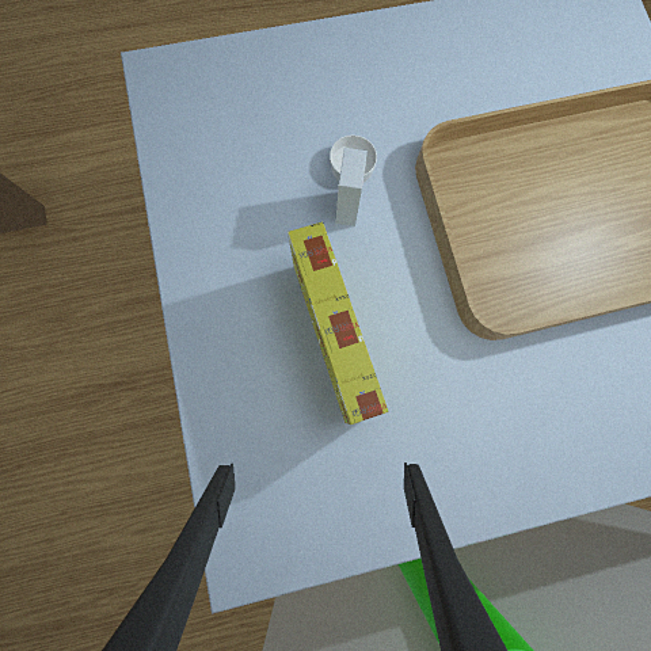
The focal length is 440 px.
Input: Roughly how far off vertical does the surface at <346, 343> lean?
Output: Roughly 90 degrees.
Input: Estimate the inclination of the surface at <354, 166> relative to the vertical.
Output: Roughly 90 degrees.
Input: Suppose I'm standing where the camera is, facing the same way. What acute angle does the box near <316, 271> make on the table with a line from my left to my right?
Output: Roughly 72 degrees.
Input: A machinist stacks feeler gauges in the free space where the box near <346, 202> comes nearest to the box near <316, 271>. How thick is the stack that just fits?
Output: Roughly 2 inches.
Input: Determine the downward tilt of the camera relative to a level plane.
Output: Roughly 79 degrees.
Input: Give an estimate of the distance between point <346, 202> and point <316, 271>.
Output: Roughly 5 inches.
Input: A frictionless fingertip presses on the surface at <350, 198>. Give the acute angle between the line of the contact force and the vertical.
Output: Roughly 90 degrees.
